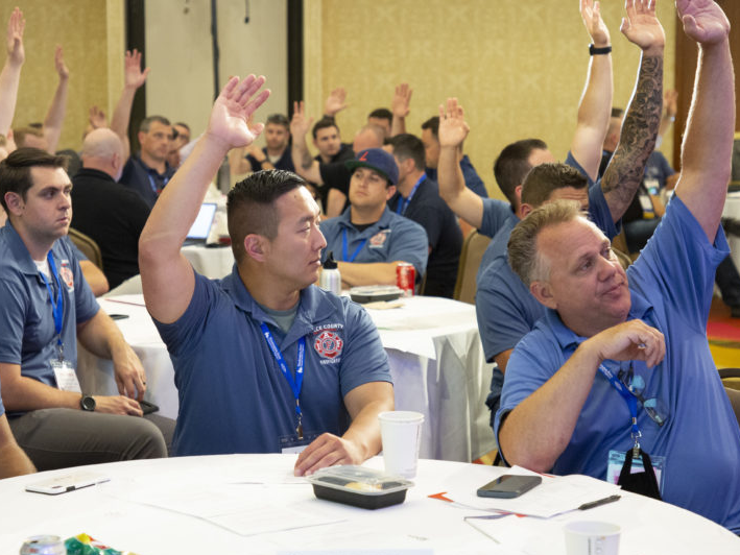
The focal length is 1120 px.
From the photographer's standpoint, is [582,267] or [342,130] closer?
[582,267]

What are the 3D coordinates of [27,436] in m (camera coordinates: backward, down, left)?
(-3.31, 0.48, 1.02)

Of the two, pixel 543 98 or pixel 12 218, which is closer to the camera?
pixel 12 218

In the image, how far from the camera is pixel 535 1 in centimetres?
1131

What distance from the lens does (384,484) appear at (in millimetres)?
2050

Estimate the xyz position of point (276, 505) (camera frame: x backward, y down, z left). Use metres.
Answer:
(-2.03, 0.41, 0.17)

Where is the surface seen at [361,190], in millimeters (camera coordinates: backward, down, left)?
(-5137, -398, 39)

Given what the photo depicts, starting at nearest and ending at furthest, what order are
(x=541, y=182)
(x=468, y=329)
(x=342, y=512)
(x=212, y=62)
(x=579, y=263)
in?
(x=342, y=512), (x=579, y=263), (x=541, y=182), (x=468, y=329), (x=212, y=62)

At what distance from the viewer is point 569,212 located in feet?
8.52

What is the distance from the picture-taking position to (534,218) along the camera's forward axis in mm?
2635

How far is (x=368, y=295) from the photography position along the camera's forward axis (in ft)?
14.9

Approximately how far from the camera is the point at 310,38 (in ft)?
33.9

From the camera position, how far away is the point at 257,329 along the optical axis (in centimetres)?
270

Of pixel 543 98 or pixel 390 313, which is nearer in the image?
pixel 390 313

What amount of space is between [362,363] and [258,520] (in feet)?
2.85

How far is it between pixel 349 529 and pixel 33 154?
2222mm

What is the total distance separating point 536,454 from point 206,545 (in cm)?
81

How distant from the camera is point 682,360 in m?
2.49

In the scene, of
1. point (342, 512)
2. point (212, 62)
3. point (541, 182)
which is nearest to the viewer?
point (342, 512)

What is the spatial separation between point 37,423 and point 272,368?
3.36 feet

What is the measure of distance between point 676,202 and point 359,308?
0.80 meters

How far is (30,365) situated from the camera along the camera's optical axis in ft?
11.3

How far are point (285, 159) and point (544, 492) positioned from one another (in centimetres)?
817
